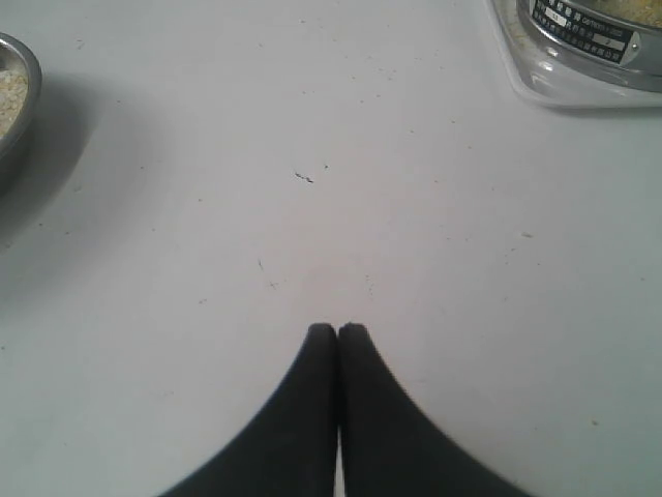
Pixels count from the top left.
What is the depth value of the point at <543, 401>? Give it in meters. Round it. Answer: Close to 0.22 meters.
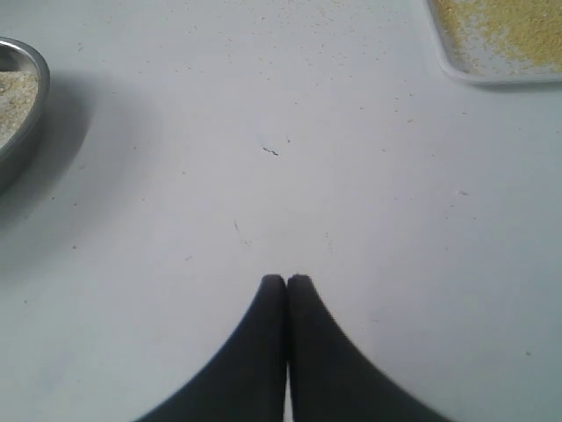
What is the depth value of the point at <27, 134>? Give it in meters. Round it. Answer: Close to 0.31 meters.
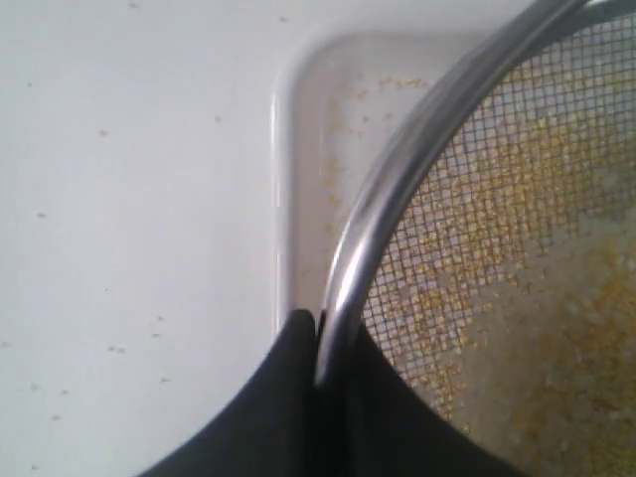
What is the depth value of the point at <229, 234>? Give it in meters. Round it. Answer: Close to 0.18 meters.
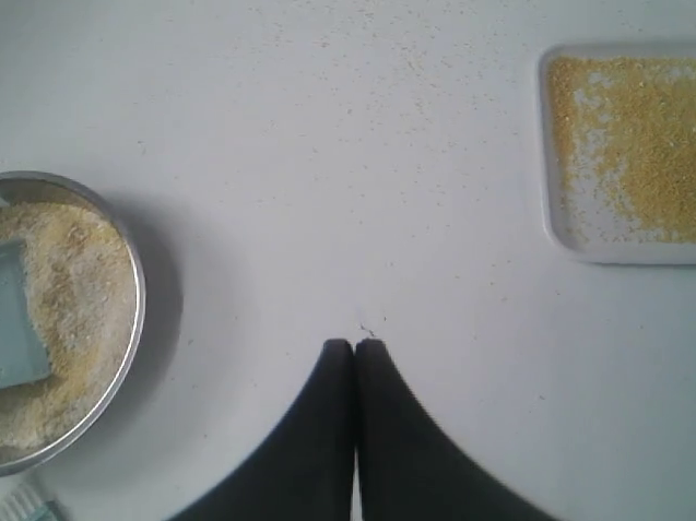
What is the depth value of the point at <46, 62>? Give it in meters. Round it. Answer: Close to 0.52 meters.
